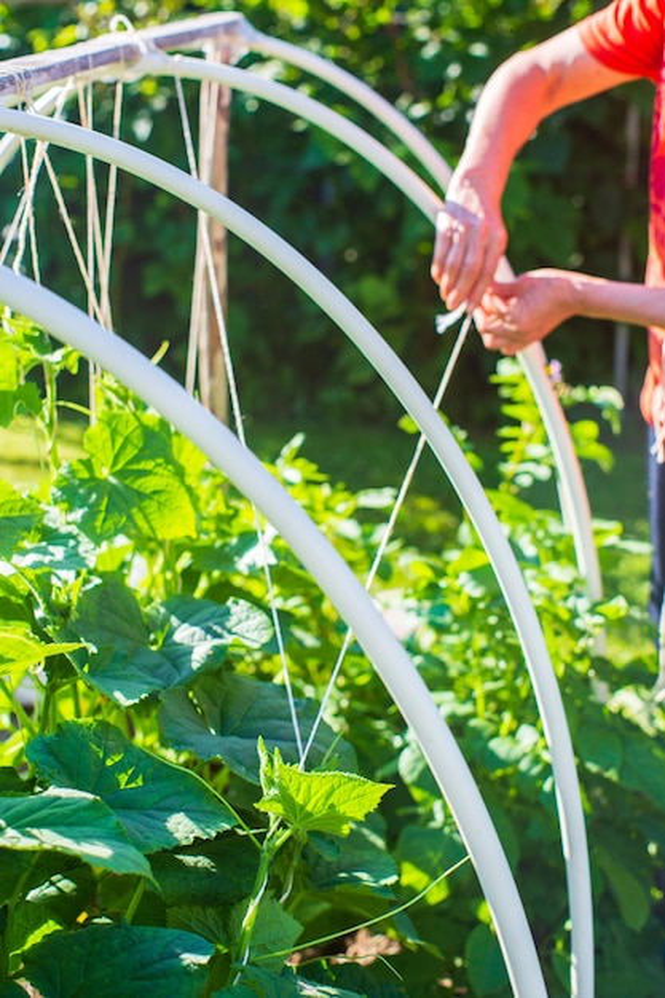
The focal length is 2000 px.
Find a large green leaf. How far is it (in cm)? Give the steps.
Location: (131, 785)
Edge pixels: (40, 737), (222, 831)
Apparent span = sqrt((222 - 40)**2 + (831 - 737)**2) = 205 px
True span ~ 20.2 cm
Depth = focal length * true span / apparent span = 2000 * 20.2 / 205 = 197.1 cm
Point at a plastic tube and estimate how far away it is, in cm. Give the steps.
Location: (527, 356)
Edge pixels: (249, 26), (598, 595)
Apparent span = sqrt((598 - 249)**2 + (595 - 26)**2) = 668 px
True span ~ 92.9 cm
Depth = focal length * true span / apparent span = 2000 * 92.9 / 668 = 278.1 cm
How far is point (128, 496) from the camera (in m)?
2.30
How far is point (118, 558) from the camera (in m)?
2.50
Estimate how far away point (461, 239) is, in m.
2.36
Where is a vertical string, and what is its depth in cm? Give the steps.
Location: (241, 424)
Edge pixels: (174, 75), (303, 759)
Apparent span = sqrt((303 - 174)**2 + (759 - 75)**2) = 696 px
True span ~ 77.3 cm
Depth = focal length * true span / apparent span = 2000 * 77.3 / 696 = 222.1 cm
